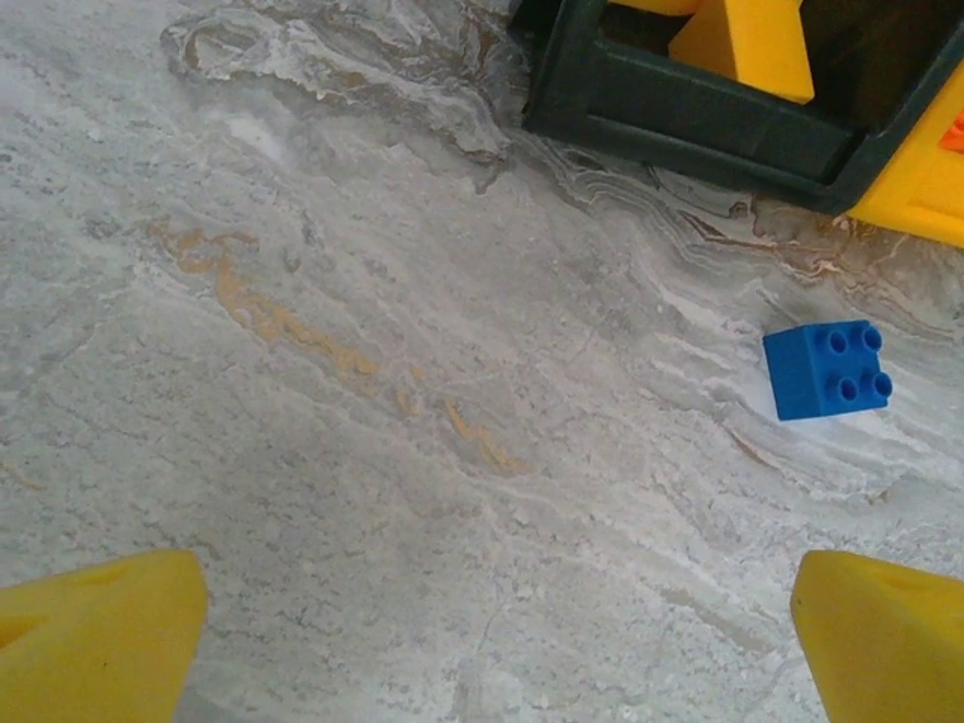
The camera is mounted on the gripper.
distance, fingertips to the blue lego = 15.7cm
